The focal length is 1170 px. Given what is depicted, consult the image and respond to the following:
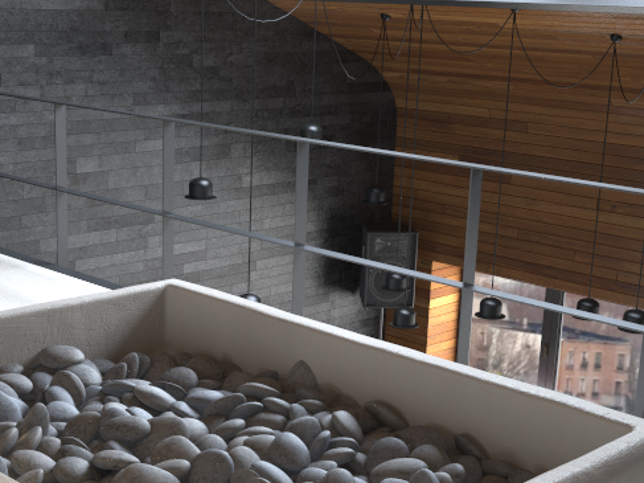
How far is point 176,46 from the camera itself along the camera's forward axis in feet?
28.5

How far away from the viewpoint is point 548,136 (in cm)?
962

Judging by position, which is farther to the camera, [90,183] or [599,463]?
[90,183]

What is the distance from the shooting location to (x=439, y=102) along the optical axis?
1026cm

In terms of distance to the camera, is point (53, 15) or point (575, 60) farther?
point (575, 60)

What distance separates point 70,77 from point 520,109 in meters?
3.71

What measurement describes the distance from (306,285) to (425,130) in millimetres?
1747

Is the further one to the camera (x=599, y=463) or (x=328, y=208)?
(x=328, y=208)

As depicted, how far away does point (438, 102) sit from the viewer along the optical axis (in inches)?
404

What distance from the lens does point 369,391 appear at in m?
3.30

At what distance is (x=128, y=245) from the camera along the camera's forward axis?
28.4 ft

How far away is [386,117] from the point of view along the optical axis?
1057 centimetres

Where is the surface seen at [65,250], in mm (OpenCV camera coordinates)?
(-1452, 53, 6600)

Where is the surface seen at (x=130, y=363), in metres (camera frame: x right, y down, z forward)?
(-0.60, 0.38, 3.63)

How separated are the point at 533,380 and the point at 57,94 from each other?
5.04m

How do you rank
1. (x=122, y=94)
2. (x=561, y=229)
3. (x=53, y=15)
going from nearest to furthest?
(x=53, y=15) < (x=122, y=94) < (x=561, y=229)

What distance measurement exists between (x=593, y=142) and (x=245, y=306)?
20.5 feet

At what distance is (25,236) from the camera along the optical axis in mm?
8003

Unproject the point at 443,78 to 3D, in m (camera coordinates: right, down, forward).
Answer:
(1.01, -1.35, 9.94)

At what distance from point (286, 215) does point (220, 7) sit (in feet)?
6.06

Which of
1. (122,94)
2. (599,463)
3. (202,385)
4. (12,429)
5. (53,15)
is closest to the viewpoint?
(599,463)

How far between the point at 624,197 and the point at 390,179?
2332 millimetres

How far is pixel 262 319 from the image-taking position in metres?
3.57
